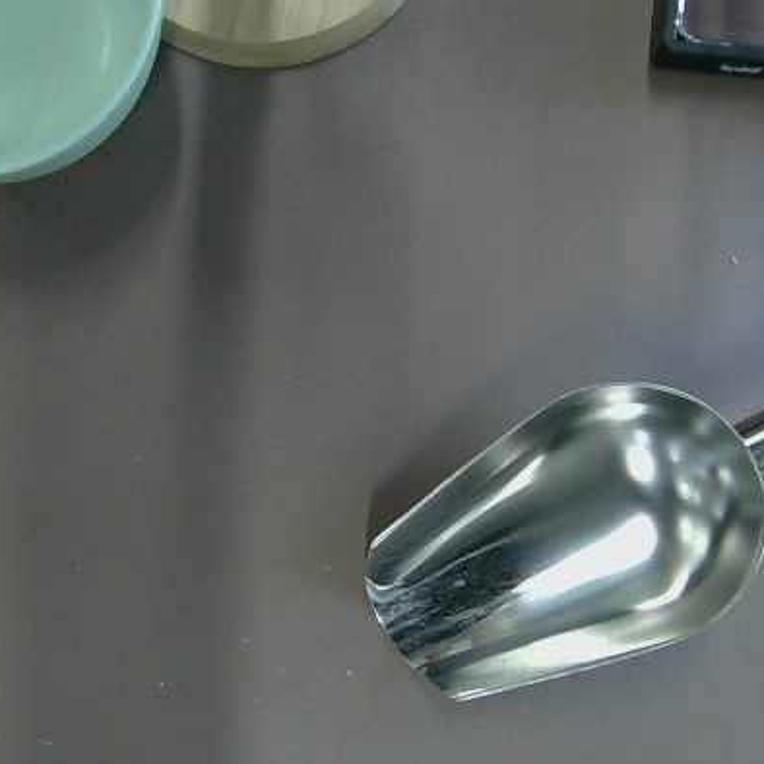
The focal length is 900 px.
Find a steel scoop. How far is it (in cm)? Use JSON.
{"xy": [600, 534], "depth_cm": 33.7}
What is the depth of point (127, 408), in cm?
35.8
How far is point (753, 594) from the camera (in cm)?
36.0
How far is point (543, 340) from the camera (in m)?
0.359
